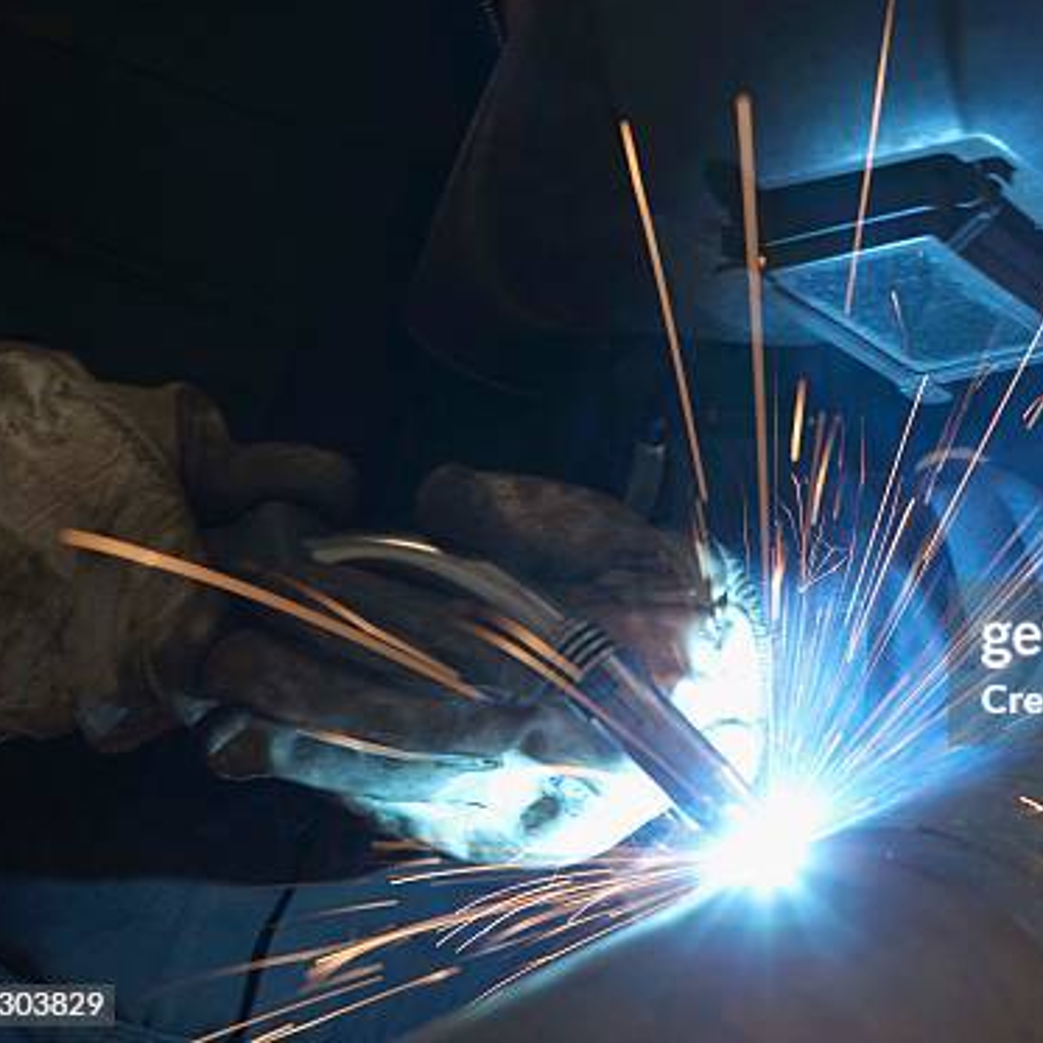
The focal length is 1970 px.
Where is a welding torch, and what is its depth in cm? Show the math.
Location: (594, 675)
Edge pixels: (308, 541), (745, 798)
Span in pixels = √((745 - 308)² + (798 - 541)²) = 507 px
Physical span ≈ 15.5 cm
Depth = focal length × physical span / span in pixels = 1970 × 15.5 / 507 = 60.2 cm
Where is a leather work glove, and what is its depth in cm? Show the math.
Location: (518, 720)
Edge pixels: (211, 742), (753, 624)
Span in pixels = √((753 - 211)² + (742 - 624)²) = 555 px
Physical span ≈ 18.3 cm
Depth = focal length × physical span / span in pixels = 1970 × 18.3 / 555 = 65.0 cm
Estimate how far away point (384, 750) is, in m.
0.632
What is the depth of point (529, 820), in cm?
66.5
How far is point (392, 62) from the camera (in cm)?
83.4
